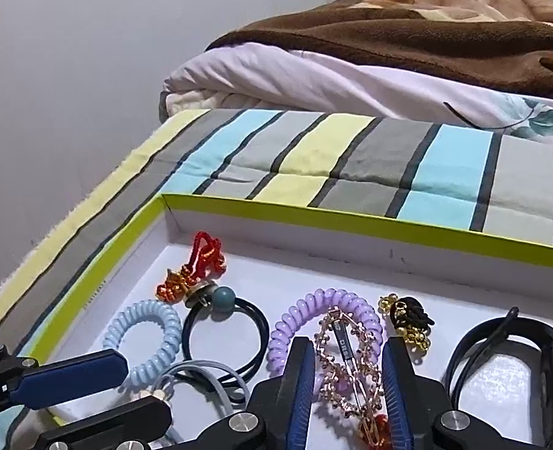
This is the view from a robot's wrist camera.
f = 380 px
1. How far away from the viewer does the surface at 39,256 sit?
Approximately 0.31 m
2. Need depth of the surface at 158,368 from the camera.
Approximately 0.17 m
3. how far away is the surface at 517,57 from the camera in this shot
Approximately 0.48 m
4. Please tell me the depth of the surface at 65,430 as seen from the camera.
Approximately 0.10 m
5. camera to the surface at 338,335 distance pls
Approximately 0.16 m
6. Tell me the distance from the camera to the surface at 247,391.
Approximately 0.15 m
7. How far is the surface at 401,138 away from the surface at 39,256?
Approximately 0.34 m
